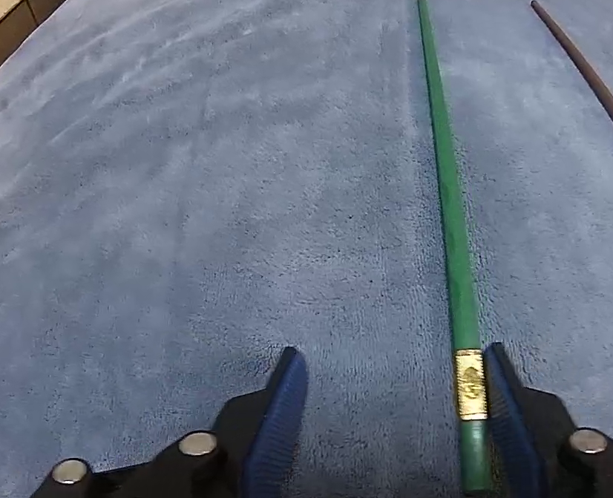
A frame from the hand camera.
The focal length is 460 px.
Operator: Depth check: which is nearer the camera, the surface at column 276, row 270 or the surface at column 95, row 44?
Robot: the surface at column 276, row 270
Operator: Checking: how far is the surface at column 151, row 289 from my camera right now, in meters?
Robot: about 0.15 meters
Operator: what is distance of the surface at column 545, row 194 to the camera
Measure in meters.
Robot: about 0.14 meters
